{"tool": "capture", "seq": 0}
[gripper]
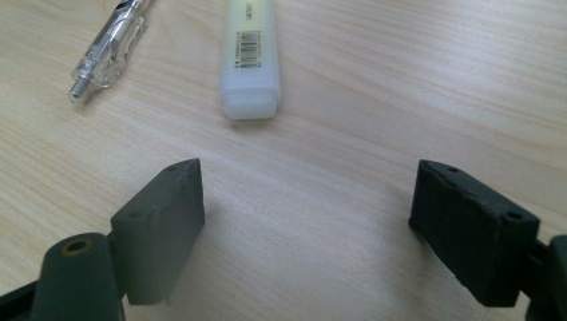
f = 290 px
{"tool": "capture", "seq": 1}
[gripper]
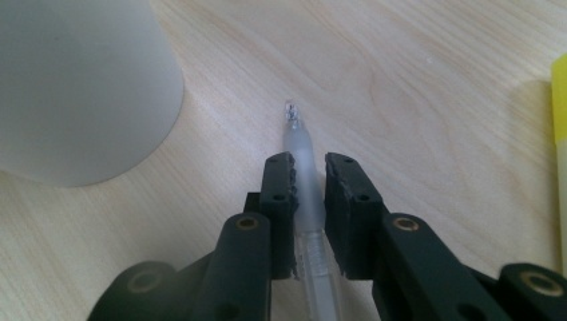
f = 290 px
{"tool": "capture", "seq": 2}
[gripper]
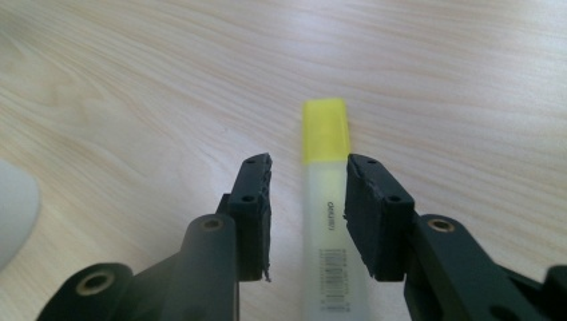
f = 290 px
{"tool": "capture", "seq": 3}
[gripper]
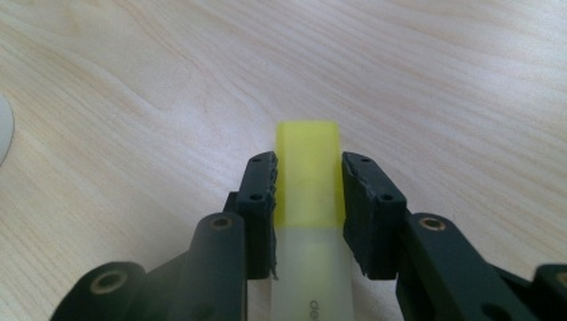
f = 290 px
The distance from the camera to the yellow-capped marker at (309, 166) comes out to 94 mm.
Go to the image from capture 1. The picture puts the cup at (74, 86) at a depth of 76 mm.
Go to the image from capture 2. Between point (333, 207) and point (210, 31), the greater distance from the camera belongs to point (210, 31).
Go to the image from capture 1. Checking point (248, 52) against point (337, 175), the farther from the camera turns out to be point (248, 52).
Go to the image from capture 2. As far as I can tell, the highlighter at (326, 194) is 130 mm from the camera.
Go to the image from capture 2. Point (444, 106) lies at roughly 166 mm from the camera.
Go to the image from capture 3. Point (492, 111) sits 129 mm from the camera.
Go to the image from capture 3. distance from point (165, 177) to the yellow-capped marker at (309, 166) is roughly 61 mm
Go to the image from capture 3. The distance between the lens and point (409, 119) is 127 mm.
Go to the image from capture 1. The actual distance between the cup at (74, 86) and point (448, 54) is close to 151 mm.
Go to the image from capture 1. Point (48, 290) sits 102 mm from the camera.
